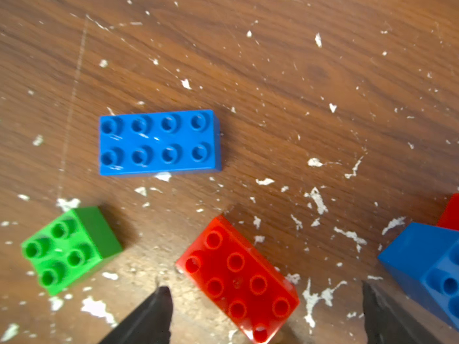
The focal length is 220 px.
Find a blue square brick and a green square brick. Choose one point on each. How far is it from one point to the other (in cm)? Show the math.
Blue square brick: pixel (433, 259), depth ≈ 10.6 cm
Green square brick: pixel (76, 243), depth ≈ 11.8 cm
Difference across the image ≈ 18.1 cm
Depth difference = 11.8 - 10.6 = 1.2 cm
Distance = sqrt(difference across the image^2 + depth difference^2) = sqrt(18.1^2 + 1.2^2) = 18.1 cm
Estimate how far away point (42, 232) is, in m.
0.118
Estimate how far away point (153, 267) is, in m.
0.136
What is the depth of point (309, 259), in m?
0.137
